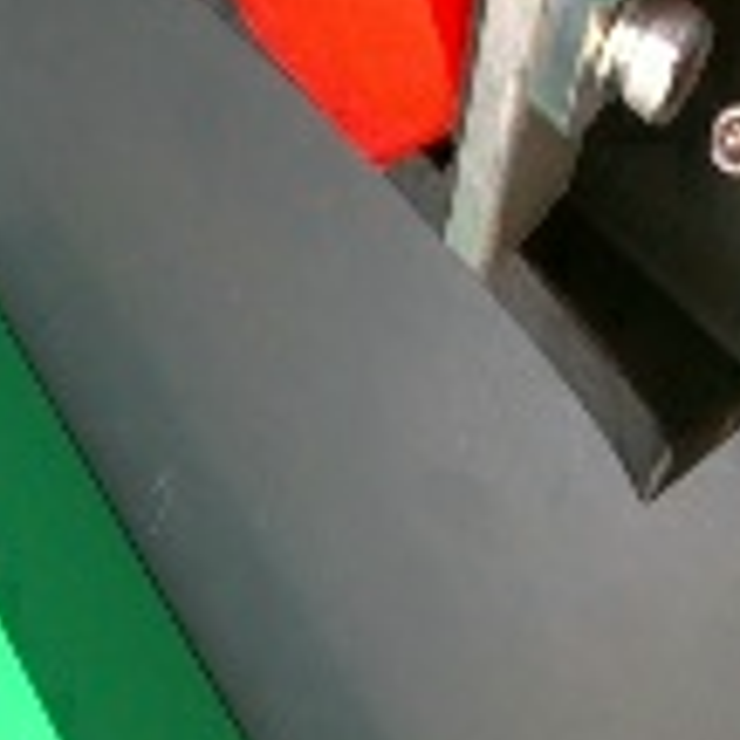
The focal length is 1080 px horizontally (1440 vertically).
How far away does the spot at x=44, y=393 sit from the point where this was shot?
28.9 centimeters.

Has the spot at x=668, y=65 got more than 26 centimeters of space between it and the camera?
No.

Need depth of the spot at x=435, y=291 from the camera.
23.3 centimeters.

